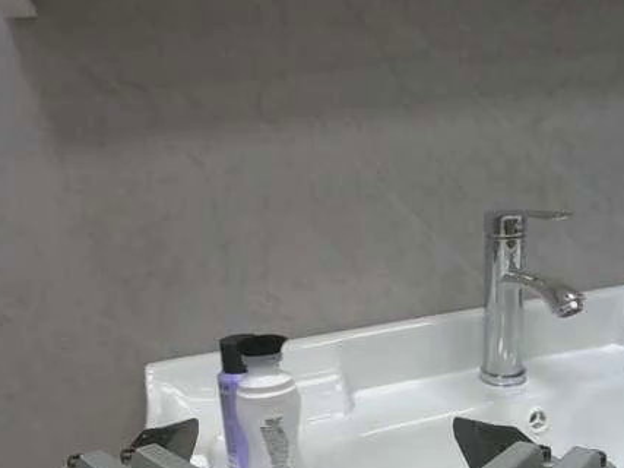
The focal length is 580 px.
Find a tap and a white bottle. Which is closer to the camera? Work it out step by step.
Tap: pixel (507, 280), depth ≈ 60.3 cm
White bottle: pixel (268, 392), depth ≈ 37.9 cm
Depths: 37.9 < 60.3
Closer to the camera: white bottle
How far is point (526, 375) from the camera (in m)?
0.649
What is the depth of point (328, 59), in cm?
61.2
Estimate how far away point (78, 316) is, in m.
0.602
